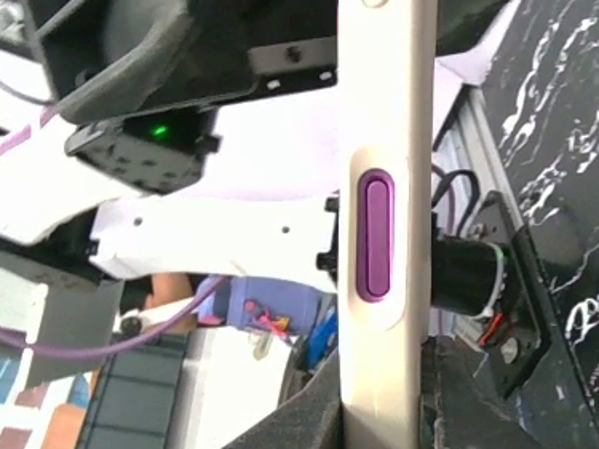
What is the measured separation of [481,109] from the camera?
719 mm

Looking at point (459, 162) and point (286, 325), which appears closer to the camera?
point (459, 162)

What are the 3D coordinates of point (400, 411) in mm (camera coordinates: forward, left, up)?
(97, -14, -27)

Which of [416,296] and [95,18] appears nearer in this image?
[416,296]

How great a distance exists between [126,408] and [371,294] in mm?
2707

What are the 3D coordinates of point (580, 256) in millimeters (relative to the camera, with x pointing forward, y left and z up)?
(448, -191, -21)

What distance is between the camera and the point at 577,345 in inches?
16.67

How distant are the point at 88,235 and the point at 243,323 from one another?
584mm

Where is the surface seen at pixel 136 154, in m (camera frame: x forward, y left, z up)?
(0.367, 0.078, 0.034)

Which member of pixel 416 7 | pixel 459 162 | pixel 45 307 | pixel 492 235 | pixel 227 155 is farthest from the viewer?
pixel 45 307

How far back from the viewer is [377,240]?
0.098 m

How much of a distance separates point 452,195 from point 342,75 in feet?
2.138

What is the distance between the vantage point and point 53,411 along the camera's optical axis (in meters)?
2.878

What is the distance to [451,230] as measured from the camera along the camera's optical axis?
71.2 centimetres

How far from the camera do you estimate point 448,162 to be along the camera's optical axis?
2.552 feet

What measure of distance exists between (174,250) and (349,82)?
18.36 inches

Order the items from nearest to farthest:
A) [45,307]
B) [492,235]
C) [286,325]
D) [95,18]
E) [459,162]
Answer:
1. [95,18]
2. [492,235]
3. [459,162]
4. [45,307]
5. [286,325]

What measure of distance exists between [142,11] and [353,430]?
0.399ft

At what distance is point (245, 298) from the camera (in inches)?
44.42

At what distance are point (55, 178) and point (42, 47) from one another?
261 mm

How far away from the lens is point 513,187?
589 millimetres

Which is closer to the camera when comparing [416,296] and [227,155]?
[416,296]

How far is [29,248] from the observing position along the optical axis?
1.828 ft
